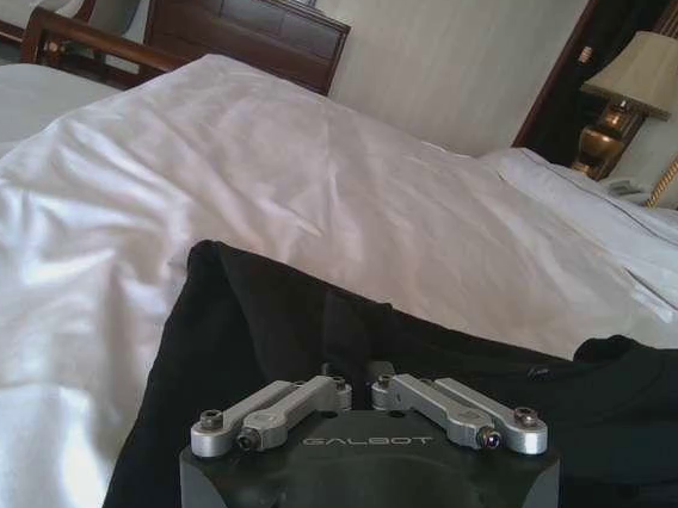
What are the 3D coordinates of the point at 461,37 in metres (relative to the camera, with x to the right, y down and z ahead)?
(0.872, -1.547, 3.399)

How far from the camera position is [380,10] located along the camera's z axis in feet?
10.74

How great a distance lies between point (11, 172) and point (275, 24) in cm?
272.6

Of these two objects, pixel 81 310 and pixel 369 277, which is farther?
pixel 369 277

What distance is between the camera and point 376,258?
572 millimetres

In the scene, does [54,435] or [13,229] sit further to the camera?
[13,229]

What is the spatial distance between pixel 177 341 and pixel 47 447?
8.7 cm

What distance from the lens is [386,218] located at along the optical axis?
2.309ft

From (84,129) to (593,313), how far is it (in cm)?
74.7

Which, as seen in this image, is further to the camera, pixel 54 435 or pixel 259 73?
pixel 259 73

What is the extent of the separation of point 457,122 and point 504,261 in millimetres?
3166

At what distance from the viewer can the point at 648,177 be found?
240.7 cm

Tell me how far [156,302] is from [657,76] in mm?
2618

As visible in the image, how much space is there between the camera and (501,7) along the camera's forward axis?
3.34 meters

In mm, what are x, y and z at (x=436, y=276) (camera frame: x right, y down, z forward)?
(123, 28, 602)

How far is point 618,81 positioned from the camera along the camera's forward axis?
7.462 feet

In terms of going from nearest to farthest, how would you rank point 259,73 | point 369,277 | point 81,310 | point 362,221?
point 81,310
point 369,277
point 362,221
point 259,73

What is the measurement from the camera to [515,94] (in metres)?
3.61

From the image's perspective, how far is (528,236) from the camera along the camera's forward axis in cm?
89.2

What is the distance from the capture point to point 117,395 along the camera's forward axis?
0.843 feet

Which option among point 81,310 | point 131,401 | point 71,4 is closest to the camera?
point 131,401

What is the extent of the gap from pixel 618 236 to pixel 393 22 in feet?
9.01

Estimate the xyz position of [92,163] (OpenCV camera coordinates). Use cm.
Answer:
(-26.9, -9.8, 50.7)
